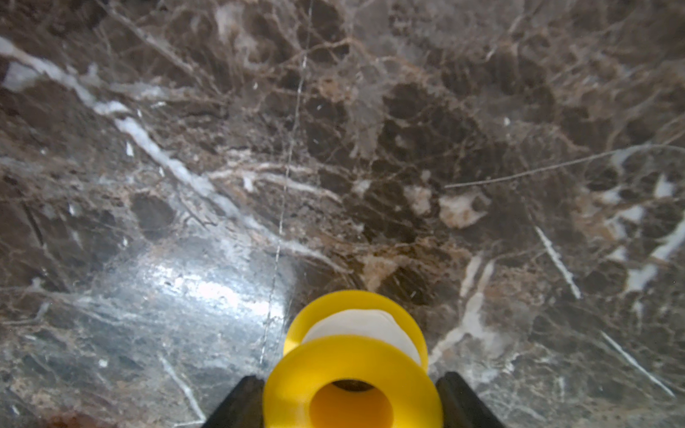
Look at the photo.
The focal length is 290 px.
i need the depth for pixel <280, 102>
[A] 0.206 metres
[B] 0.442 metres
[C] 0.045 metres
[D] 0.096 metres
D
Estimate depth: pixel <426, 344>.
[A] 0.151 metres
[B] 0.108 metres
B
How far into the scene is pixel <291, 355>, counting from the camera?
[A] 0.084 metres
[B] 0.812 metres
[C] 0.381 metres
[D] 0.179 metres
A
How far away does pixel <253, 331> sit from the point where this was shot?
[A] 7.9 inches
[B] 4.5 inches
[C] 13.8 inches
B
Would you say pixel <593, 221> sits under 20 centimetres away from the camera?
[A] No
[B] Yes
B
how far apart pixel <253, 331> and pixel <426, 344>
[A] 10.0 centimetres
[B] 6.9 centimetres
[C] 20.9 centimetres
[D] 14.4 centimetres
B
